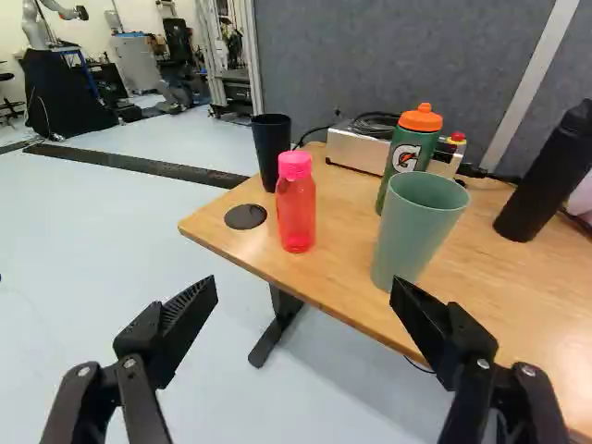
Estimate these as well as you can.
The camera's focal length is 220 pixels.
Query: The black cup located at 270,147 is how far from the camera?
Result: The depth is 0.477 m.
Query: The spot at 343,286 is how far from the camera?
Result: The depth is 0.346 m.
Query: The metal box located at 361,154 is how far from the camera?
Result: The depth is 0.606 m.
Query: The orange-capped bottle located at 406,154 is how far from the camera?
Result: The depth is 0.383 m.
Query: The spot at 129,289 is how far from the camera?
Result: The depth is 1.095 m.
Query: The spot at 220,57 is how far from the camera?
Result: The depth is 3.050 m.
